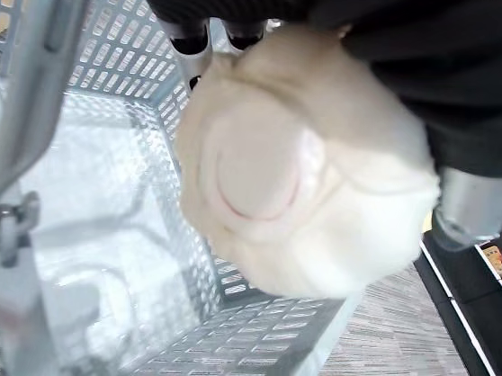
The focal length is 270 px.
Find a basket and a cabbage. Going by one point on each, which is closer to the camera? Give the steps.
Basket: pixel (103, 240), depth ≈ 28.9 cm
Cabbage: pixel (292, 169), depth ≈ 7.0 cm
Comparison: 7.0 < 28.9
Closer: cabbage
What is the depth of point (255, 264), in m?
0.082
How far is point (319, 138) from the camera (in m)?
0.069
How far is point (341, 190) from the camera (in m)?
0.069
